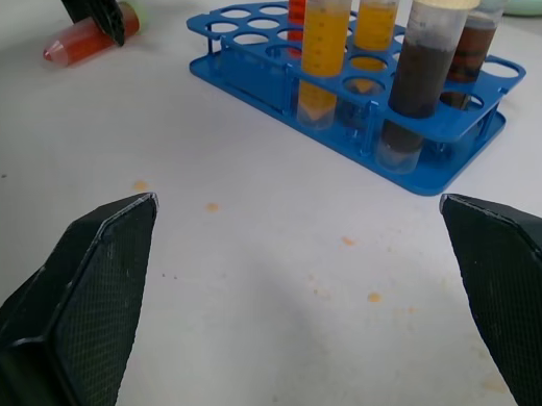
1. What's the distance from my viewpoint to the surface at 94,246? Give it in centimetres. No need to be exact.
about 7cm
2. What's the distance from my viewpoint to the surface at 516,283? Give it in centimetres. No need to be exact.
about 7cm
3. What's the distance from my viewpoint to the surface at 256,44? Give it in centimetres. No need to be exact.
about 31cm
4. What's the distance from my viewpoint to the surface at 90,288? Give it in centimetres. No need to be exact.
about 6cm
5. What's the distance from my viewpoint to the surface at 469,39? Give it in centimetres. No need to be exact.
about 26cm
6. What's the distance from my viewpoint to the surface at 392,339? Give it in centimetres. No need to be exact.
about 18cm
